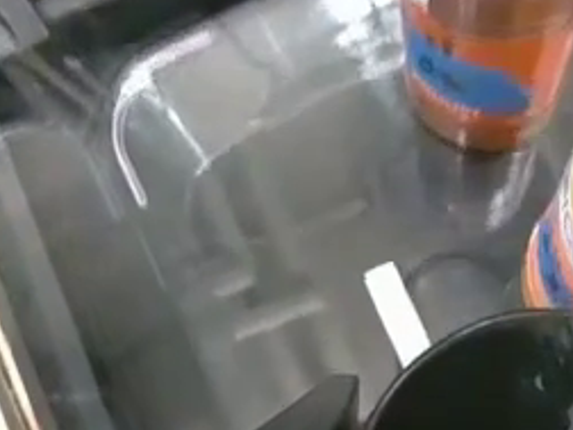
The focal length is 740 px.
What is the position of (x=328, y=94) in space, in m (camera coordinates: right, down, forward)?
(0.014, -0.036, 0.225)

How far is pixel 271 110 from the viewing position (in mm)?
228

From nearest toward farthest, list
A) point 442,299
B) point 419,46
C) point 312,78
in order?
point 419,46 → point 442,299 → point 312,78

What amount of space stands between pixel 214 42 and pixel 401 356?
0.362 ft

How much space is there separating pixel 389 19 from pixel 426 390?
0.171 metres

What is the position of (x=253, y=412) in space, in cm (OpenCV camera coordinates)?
(-0.8, 5.4, 20.5)

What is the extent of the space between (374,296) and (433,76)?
0.210ft

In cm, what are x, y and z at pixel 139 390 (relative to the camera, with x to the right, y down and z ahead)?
(-3.9, 4.9, 21.3)

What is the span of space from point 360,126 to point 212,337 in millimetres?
74

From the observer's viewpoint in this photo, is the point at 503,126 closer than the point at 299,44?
Yes

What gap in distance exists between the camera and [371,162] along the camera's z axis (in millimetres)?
217

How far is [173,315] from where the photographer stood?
218 millimetres

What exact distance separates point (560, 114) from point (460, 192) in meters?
0.038

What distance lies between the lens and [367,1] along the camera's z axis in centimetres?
22.9

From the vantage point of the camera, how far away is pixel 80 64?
0.235 m

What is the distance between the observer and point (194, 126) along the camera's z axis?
0.231 metres

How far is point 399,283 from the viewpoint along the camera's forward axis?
0.205 meters

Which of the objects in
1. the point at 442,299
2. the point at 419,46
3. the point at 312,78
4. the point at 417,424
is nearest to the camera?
the point at 417,424

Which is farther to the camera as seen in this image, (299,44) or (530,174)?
(299,44)

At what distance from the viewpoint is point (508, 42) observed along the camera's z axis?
5.83 inches

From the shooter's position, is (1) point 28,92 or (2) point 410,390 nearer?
(2) point 410,390

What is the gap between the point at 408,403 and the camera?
0.248ft

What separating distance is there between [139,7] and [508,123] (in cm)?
11.5
